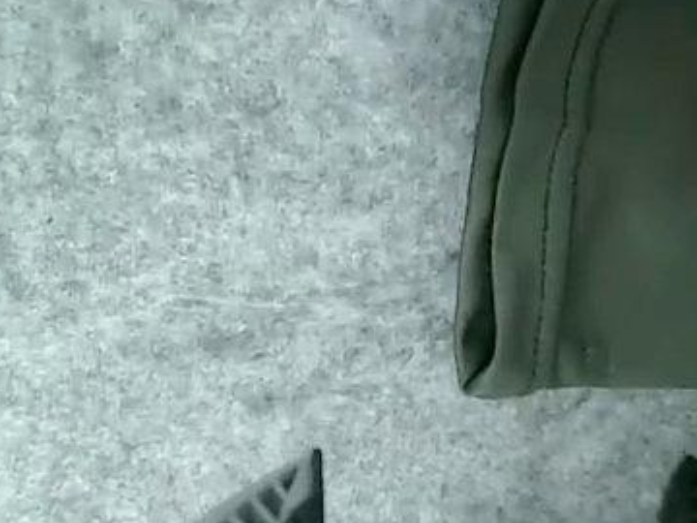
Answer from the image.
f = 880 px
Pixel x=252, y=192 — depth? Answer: 6.8 in.
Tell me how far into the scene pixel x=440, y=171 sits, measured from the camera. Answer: 6.8 in.
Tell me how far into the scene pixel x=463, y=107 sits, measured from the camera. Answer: 6.6 in.
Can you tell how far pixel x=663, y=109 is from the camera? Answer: 6.6 in.
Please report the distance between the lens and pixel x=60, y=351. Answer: 7.2 in.
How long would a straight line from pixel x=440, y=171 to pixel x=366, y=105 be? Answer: 0.8 in.
